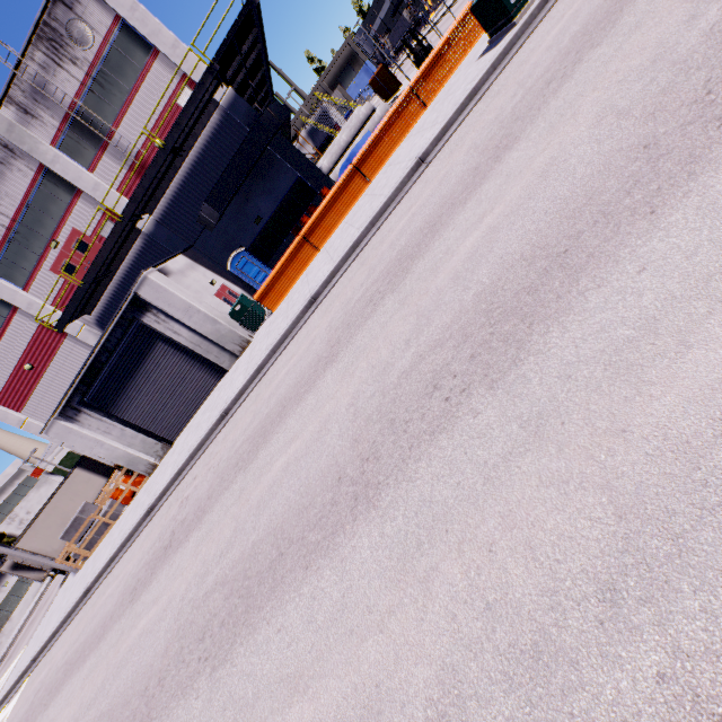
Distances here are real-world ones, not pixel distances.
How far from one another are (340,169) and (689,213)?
23.0 m

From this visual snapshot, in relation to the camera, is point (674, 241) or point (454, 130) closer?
point (674, 241)

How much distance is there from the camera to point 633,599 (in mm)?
1876

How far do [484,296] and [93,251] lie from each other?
23.9 metres

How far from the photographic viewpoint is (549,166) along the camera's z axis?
4.88 metres

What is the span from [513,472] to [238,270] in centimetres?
2052

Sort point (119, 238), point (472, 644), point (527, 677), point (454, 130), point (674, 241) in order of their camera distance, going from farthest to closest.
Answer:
point (119, 238) > point (454, 130) > point (674, 241) > point (472, 644) > point (527, 677)

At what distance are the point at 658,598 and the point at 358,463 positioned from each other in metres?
3.17

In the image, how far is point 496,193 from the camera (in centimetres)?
569

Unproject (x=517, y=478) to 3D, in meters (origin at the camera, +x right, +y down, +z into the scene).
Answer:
(1.19, 0.90, 2.76)

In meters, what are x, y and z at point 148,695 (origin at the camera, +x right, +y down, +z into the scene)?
(-3.31, 5.21, 5.62)

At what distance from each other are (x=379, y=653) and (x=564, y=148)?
20.0 ft

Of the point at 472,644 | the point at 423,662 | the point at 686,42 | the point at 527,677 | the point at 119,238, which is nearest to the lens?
the point at 527,677

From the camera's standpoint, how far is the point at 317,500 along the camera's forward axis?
191 inches

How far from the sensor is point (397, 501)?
364cm

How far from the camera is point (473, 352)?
400 cm

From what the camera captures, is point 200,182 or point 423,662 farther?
point 200,182

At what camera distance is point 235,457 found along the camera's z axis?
9.06 metres

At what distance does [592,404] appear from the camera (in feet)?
8.57

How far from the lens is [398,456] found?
4.02 meters

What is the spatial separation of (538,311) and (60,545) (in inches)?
1324

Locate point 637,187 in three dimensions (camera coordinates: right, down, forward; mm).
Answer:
(2625, -1641, 3422)

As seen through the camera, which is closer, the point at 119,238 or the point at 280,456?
the point at 280,456
